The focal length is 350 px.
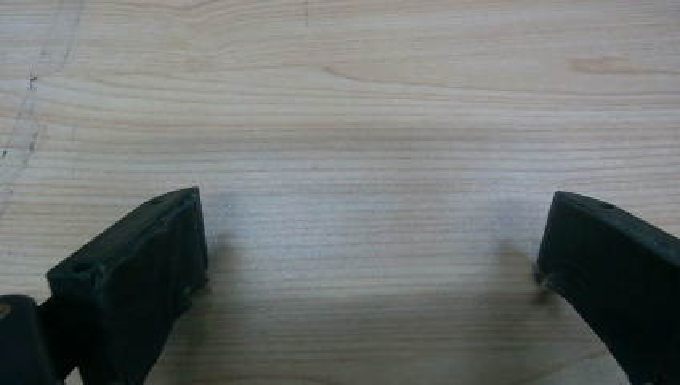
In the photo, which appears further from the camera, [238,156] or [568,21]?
[568,21]

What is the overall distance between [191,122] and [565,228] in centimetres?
11.6

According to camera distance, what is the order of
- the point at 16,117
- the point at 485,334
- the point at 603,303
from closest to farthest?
the point at 603,303
the point at 485,334
the point at 16,117

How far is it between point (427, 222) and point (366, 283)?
27 mm

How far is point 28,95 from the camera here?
0.416 ft

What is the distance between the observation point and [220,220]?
0.110 metres

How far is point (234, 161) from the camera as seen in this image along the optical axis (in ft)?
0.379

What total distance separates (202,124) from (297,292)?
0.067m

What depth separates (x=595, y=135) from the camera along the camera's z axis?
0.118 metres

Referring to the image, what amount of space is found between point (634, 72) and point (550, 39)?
0.105 feet

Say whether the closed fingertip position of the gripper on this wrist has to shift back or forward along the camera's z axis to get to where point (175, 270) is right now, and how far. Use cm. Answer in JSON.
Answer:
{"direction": "back", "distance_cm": 4.0}

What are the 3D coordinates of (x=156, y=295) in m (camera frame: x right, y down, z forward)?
(-0.036, 0.020, 0.068)

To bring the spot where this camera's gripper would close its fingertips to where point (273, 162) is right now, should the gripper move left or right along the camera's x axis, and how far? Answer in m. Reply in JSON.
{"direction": "left", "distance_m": 0.032}

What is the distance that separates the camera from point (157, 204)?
0.256 ft

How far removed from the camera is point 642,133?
0.118m

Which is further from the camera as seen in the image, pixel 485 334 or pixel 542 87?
pixel 542 87

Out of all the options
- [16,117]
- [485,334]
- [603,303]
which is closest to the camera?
[603,303]

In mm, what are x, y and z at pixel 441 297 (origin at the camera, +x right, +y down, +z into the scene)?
(30, 30, 101)

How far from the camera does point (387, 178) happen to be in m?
0.113

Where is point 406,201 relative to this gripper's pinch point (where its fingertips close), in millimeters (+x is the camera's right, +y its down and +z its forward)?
(12, -5, -2)

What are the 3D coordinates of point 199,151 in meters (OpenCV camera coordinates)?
(-0.048, -0.014, 0.118)

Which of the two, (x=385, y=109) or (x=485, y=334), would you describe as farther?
(x=385, y=109)

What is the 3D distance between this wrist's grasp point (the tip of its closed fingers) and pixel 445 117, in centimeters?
4.4

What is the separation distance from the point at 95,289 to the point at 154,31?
123mm

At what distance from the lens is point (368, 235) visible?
108 millimetres

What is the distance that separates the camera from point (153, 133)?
0.396ft

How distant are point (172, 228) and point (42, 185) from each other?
7.7cm
